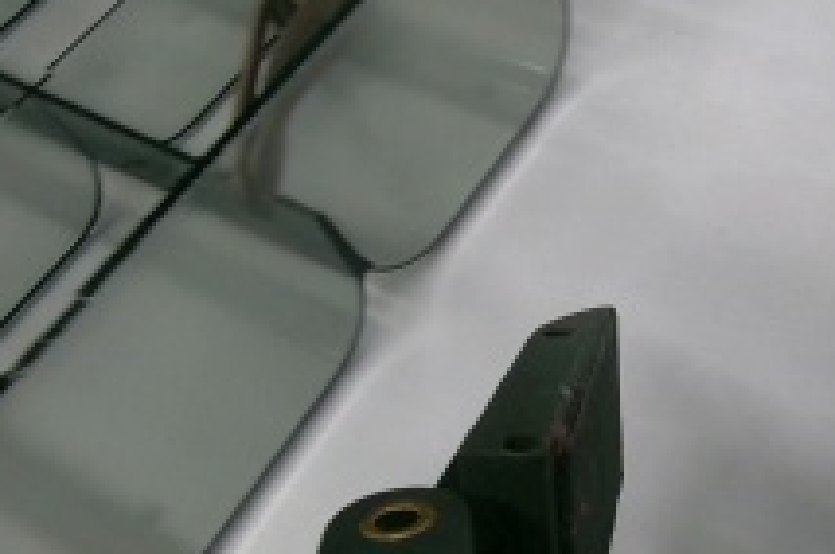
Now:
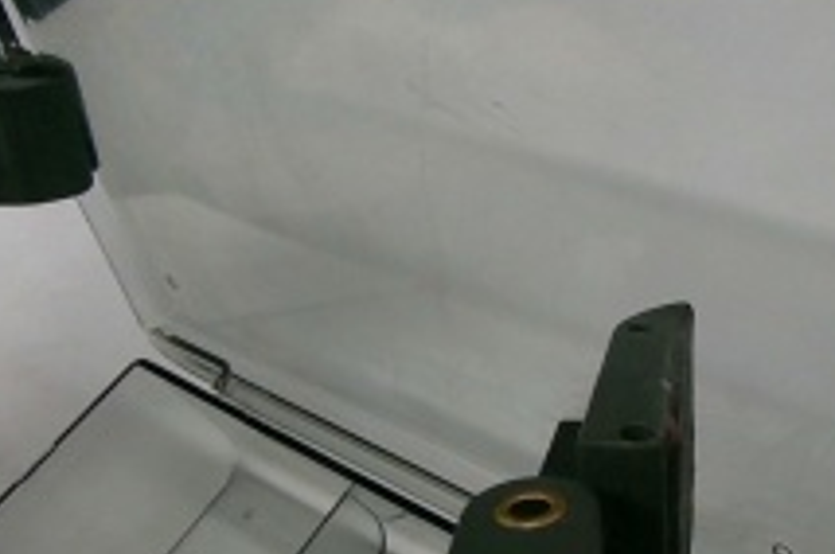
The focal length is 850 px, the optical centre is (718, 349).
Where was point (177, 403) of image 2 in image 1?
out of view
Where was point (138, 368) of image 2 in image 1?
out of view
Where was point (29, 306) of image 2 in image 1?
out of view
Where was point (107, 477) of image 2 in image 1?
out of view
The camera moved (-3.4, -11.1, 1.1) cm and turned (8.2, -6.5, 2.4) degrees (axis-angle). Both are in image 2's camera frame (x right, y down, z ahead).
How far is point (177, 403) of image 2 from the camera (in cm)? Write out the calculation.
In image 1: out of view, so can't triangulate
Depth by eye ~ 20.2 cm
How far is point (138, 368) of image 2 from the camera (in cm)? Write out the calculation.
In image 1: out of view, so can't triangulate
Depth by eye ~ 19.3 cm
